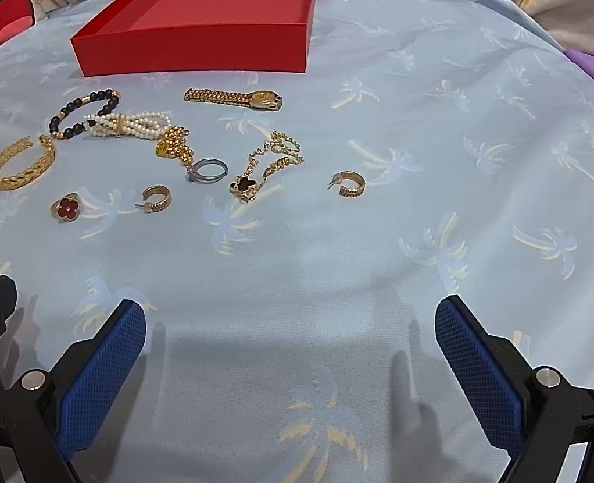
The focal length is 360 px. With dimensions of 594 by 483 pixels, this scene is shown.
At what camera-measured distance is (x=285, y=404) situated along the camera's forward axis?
0.13m

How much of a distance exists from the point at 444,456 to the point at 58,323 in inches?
6.82

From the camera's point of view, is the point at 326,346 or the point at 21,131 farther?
the point at 21,131

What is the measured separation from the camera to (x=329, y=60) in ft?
1.03

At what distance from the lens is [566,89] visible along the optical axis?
1.093 feet

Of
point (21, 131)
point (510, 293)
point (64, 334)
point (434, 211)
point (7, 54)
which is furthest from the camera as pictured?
point (7, 54)

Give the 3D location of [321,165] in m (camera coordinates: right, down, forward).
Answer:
(0.015, -0.045, 0.213)

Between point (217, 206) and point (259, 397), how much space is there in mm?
103

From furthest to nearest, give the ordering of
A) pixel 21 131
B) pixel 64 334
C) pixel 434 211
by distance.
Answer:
pixel 21 131 → pixel 434 211 → pixel 64 334

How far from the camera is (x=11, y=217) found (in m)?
0.18

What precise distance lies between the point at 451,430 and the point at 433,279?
0.07 m

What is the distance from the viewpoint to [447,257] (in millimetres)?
170

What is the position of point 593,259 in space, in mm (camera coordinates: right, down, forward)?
(185, 17, 169)

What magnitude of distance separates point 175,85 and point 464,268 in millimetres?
269

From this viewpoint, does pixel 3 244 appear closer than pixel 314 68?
Yes

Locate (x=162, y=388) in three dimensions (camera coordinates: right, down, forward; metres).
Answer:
(-0.052, 0.059, 0.127)

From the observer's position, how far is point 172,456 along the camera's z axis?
0.11 m

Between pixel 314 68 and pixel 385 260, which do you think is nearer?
pixel 385 260

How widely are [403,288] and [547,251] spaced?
98 millimetres

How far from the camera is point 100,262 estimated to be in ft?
0.53

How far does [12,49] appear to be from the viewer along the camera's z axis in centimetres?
38.1

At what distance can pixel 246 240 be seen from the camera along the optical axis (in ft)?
0.58

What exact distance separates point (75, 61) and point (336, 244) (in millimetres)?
395
